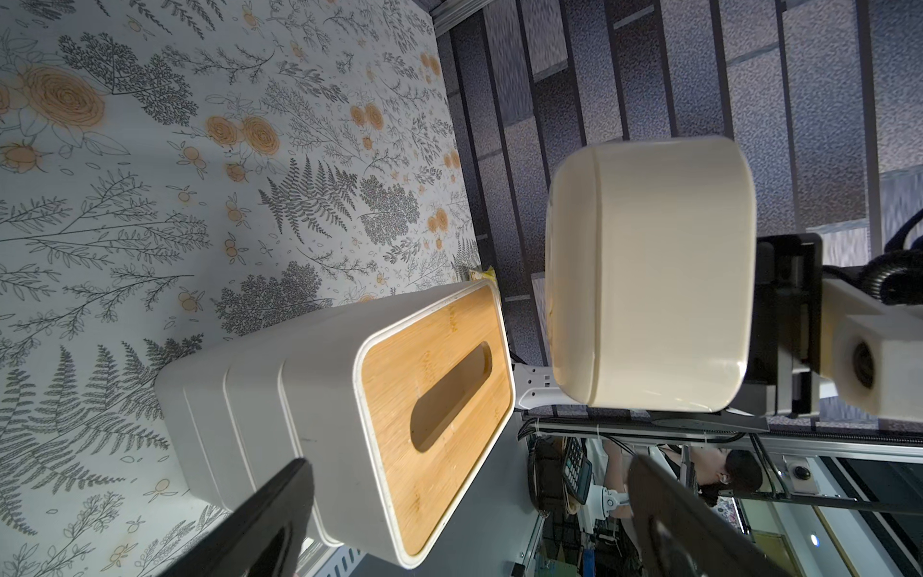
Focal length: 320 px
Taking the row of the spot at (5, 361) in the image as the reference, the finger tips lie below it.
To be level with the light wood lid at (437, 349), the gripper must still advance 11.1 cm.
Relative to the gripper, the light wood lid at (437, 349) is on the left.
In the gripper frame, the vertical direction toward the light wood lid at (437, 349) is down.
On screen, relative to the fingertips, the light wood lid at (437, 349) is higher.
